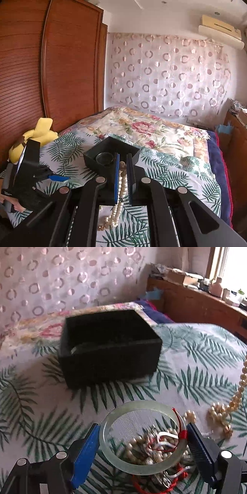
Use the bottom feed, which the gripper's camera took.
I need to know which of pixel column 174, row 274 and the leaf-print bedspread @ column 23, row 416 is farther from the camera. pixel column 174, row 274
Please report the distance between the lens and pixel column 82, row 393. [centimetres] 18.7 cm
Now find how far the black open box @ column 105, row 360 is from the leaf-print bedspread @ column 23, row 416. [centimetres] 13.2 cm
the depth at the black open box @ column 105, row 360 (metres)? 0.173 m
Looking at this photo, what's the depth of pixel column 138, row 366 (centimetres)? 19.6 cm
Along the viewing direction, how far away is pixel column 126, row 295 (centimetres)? 199.4 cm
